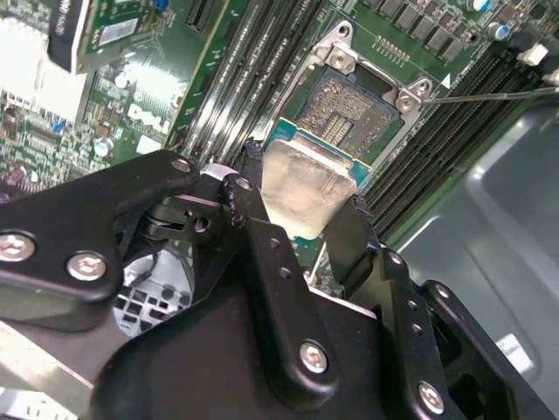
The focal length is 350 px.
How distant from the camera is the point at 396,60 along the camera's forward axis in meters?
0.187

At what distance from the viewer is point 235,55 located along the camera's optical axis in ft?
0.603

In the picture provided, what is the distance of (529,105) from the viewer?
0.200m

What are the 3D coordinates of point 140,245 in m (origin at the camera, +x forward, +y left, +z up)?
(0.096, 0.038, -0.010)

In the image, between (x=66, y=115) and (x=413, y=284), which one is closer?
(x=413, y=284)

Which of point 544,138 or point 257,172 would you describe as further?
point 544,138

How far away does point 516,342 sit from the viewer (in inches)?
6.14

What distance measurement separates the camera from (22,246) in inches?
2.26

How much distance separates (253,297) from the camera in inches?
2.92

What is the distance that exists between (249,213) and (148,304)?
23.4cm

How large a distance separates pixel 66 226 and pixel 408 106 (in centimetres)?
18.4

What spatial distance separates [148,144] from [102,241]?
0.536 ft

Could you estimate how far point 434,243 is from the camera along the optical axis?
0.745 feet

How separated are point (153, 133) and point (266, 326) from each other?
0.177 m

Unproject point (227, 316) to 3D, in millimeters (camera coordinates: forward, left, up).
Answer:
(69, 10, -22)

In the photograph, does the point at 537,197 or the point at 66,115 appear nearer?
the point at 537,197

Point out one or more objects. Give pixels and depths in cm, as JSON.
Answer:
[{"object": "cpu", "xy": [307, 185], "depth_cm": 14.6}, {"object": "thin metal locking lever", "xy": [489, 95], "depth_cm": 19.3}]

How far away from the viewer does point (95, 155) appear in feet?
0.721
